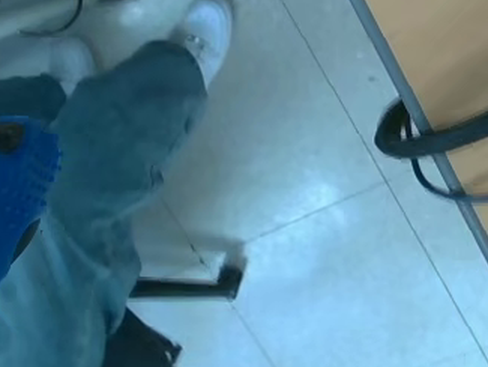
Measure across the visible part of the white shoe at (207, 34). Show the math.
True size ≈ 9.9 cm
Opposite edges: (183, 19), (227, 48)
Apparent size = √((227 − 183)² + (48 − 19)²) = 53 px
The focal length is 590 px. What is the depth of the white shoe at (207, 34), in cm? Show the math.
Depth = focal length × true size ÷ apparent size = 590 × 9.9 ÷ 53 = 110.2 cm
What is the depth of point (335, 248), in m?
1.266
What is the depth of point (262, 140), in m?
1.212
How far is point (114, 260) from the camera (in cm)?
82.2
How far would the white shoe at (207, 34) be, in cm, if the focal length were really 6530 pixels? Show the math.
Depth = focal length × true size ÷ apparent size = 6530 × 9.9 ÷ 53 = 1219.8 cm
